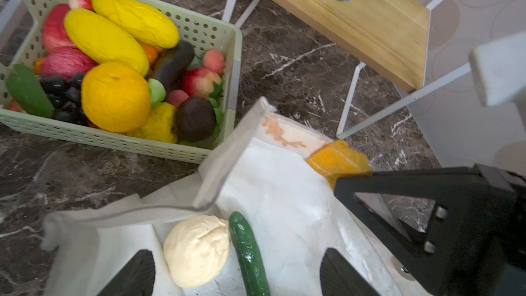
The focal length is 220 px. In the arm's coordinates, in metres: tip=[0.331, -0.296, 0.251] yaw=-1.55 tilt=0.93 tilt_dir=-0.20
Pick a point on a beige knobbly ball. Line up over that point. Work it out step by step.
Beige knobbly ball: pixel (197, 250)
Spot straight below the gripper: (190, 255)
Offset right in the picture: about 0.008 m
Offset up in the picture: about 0.005 m
Picture right, in the arm's axes = (cos(yaw), sin(yaw)) = (cos(-1.55), sin(-1.55)) = (0.021, -1.000)
Picture up, in the arm's axes = (-sin(yaw), cos(yaw)) = (1.000, 0.021)
Move = offset right * picture right + offset up * picture up = 0.008 * (0.021, -1.000) + 0.005 * (1.000, 0.021) = (0.005, -0.008) m
Goal = tip + move = (0.331, -0.296) + (0.005, -0.008) = (0.336, -0.304) m
Length of the move = sqrt(0.005^2 + (-0.008)^2) = 0.009 m
Lined up before the move (within 0.02 m)? 0.009 < 0.02, so yes
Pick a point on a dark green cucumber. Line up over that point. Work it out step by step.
Dark green cucumber: pixel (251, 268)
Spot straight below the gripper: (190, 255)
Offset right in the picture: about 0.074 m
Offset up in the picture: about -0.015 m
Picture right, in the arm's axes = (cos(yaw), sin(yaw)) = (cos(-1.55), sin(-1.55)) = (0.021, -1.000)
Picture up, in the arm's axes = (-sin(yaw), cos(yaw)) = (1.000, 0.021)
Move = offset right * picture right + offset up * picture up = 0.074 * (0.021, -1.000) + (-0.015) * (1.000, 0.021) = (-0.013, -0.074) m
Goal = tip + move = (0.331, -0.296) + (-0.013, -0.074) = (0.318, -0.370) m
Length of the move = sqrt((-0.013)^2 + (-0.074)^2) = 0.075 m
Lined up before the move (within 0.02 m)? 0.075 >= 0.02, so no
